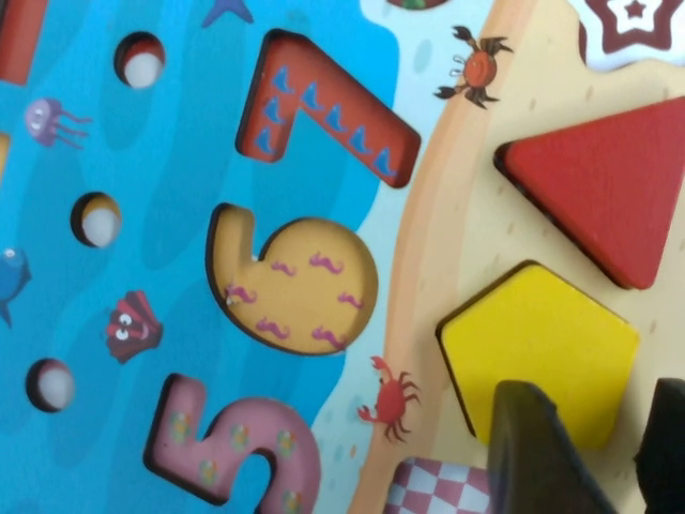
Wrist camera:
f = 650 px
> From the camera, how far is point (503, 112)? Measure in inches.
Somewhere near 5.2 inches.
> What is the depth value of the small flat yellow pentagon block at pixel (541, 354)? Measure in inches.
Estimated at 5.0 inches.
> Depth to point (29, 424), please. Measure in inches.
I'd estimate 5.9 inches.
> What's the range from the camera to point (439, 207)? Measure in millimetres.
Somewhere near 133 millimetres.
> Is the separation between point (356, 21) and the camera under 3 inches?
Nope
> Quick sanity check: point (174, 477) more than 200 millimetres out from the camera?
Nope
